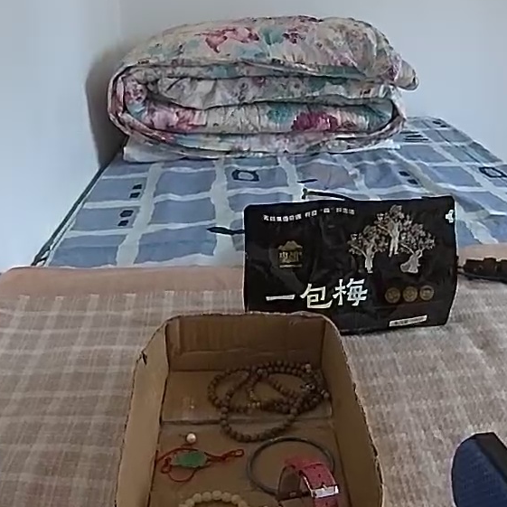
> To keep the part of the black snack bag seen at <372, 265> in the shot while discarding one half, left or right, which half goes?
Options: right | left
left
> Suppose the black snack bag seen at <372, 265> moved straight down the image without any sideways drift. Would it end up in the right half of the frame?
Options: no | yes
yes
